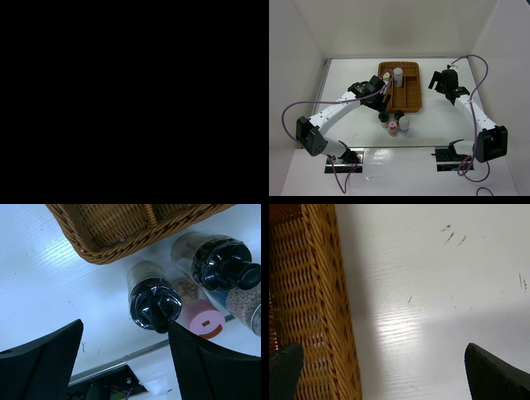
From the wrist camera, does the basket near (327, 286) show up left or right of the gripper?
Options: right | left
left
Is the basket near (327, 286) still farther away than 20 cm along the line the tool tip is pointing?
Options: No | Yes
No
